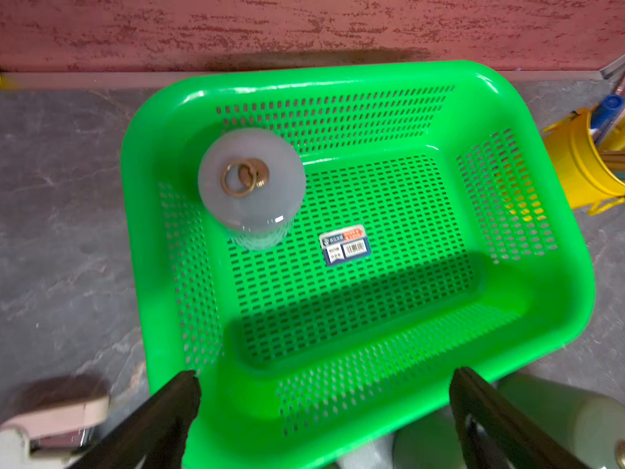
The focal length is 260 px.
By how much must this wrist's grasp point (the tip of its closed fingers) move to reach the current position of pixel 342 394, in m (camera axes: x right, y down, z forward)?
(0.019, 0.064, 0.105)

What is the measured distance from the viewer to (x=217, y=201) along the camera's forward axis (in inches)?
7.55

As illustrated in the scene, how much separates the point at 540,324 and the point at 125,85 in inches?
19.20

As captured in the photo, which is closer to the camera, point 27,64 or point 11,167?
point 11,167

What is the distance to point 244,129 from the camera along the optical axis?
0.208 meters

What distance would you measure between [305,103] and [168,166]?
0.409ft

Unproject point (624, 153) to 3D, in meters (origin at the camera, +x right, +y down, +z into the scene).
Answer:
(0.317, -0.077, 0.252)

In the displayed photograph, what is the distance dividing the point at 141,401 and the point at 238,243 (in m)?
0.150

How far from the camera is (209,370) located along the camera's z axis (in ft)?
0.652

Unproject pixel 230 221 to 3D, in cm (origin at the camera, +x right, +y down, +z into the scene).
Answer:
(-5.9, -0.9, 19.3)

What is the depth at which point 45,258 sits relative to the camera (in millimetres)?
246

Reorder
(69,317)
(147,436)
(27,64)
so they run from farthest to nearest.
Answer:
(27,64)
(69,317)
(147,436)

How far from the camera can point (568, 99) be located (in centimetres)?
42.7

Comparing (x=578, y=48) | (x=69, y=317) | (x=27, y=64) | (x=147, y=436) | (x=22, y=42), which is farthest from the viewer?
(x=578, y=48)

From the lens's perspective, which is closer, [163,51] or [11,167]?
[11,167]

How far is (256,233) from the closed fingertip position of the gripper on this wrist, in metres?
0.124

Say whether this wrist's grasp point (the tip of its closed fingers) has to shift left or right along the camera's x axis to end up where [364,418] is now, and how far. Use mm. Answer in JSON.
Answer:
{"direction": "right", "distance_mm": 30}

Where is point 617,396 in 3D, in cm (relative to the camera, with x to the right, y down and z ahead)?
(39.9, 19.8, 32.6)

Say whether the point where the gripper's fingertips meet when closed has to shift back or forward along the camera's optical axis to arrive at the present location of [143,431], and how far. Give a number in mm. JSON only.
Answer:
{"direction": "back", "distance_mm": 26}

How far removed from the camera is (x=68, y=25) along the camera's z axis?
263 mm

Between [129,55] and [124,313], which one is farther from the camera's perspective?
[129,55]

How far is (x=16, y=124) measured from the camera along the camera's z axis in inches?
10.49

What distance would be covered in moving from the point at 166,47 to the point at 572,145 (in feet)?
1.484

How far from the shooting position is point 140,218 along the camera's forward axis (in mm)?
176

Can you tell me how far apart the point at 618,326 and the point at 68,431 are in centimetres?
62.9

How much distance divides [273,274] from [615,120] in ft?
1.304

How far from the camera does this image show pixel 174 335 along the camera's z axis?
16.8 centimetres
